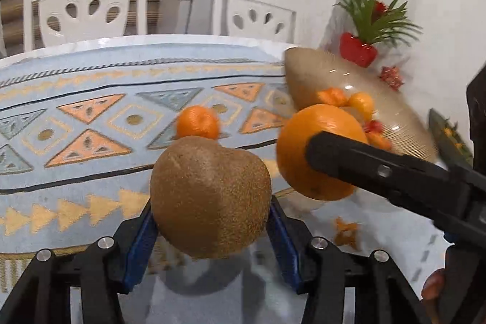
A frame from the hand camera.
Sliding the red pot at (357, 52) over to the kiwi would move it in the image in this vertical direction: down.
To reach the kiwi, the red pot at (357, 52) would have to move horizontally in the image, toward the left.
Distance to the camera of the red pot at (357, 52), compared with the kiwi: farther.
